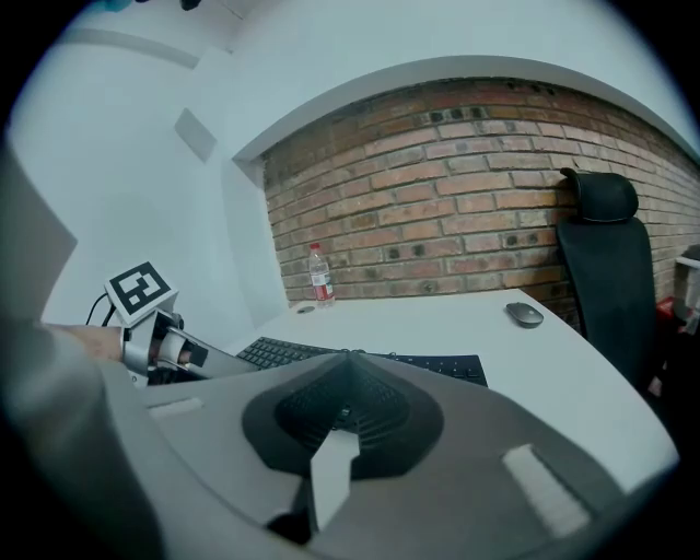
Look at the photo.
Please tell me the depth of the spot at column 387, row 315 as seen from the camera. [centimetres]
It's roughly 44.9 cm from the lens.

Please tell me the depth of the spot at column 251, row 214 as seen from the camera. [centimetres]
It's roughly 62.6 cm from the lens.

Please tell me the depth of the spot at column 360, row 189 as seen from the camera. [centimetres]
It's roughly 52.3 cm from the lens.

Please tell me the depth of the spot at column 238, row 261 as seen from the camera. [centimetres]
It's roughly 57.5 cm from the lens.

